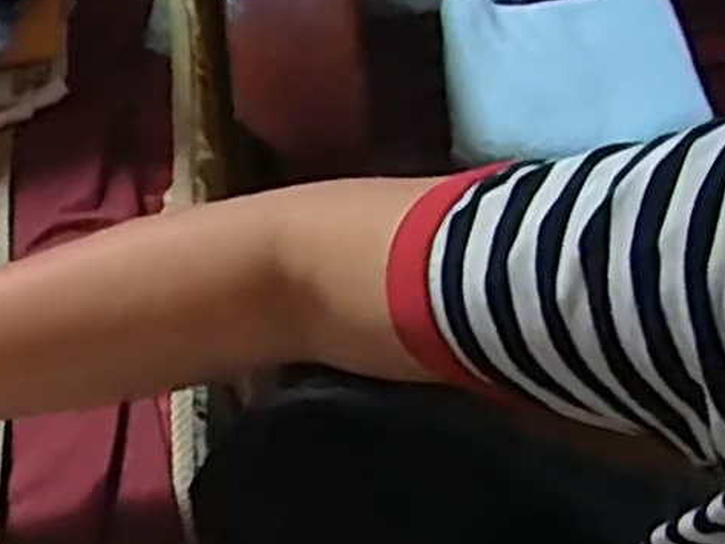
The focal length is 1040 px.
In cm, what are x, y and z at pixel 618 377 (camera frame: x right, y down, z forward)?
(8.0, 3.3, 32.3)

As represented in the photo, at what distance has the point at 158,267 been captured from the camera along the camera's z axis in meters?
0.416

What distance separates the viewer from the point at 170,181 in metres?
0.648

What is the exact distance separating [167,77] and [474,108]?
0.222 m

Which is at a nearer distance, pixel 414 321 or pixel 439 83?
pixel 414 321

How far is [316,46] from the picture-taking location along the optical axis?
0.594m

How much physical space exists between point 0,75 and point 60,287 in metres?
0.259

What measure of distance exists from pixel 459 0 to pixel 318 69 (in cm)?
27.6

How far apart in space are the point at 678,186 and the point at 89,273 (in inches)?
9.24

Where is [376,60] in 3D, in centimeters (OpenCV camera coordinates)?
(1.0, -15.7, 77.8)

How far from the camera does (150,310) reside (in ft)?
1.374

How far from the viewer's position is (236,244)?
1.357ft

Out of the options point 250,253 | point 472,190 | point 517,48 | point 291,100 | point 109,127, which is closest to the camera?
point 472,190

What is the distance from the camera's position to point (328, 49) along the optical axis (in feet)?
1.965

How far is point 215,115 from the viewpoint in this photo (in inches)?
28.13

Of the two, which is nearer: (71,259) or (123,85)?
(71,259)

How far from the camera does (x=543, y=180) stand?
345 mm

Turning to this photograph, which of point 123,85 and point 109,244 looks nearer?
point 109,244

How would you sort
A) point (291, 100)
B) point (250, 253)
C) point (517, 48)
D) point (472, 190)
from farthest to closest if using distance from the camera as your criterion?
point (517, 48)
point (291, 100)
point (250, 253)
point (472, 190)

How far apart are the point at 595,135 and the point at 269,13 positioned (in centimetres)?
27.5

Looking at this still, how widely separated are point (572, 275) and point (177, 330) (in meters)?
0.179

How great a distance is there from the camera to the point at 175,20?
724 mm

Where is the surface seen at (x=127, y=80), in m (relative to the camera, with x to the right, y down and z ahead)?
(-0.152, -0.124, 0.674)
